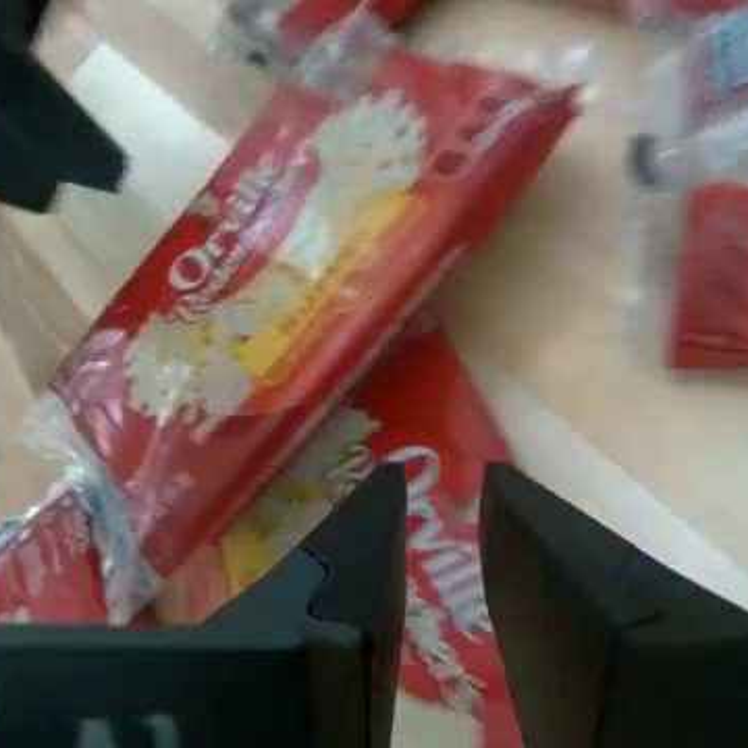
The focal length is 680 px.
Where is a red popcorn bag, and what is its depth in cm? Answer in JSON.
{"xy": [368, 183], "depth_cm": 15.9}
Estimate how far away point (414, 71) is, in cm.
16.0
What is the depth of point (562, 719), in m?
0.069
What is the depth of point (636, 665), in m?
0.054
